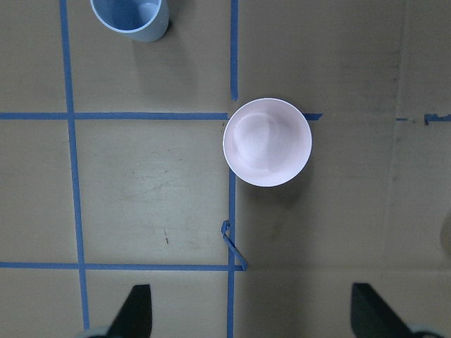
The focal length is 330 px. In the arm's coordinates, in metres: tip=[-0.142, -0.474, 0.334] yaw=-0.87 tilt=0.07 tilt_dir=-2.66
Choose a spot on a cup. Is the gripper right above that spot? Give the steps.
Cup: pixel (135, 20)
Going straight down, the gripper lands at: (239, 175)
Gap right in the image ≈ -0.144 m
Gap up in the image ≈ 0.213 m
Image right, in the arm's axes = (cos(yaw), sin(yaw)) = (cos(-0.87), sin(-0.87)) = (0.645, -0.764)
Image up, in the arm's axes = (-sin(yaw), cos(yaw)) = (0.764, 0.645)
Move = gap right × image right + gap up × image up = -0.144 × (0.645, -0.764) + 0.213 × (0.764, 0.645) = (0.070, 0.247) m
Target = tip + move = (-0.142, -0.474) + (0.070, 0.247) = (-0.072, -0.227) m
Distance to move = √(0.070² + 0.247²) = 0.257 m
Lined up (within 0.02 m)? 0.257 ≥ 0.02, so no
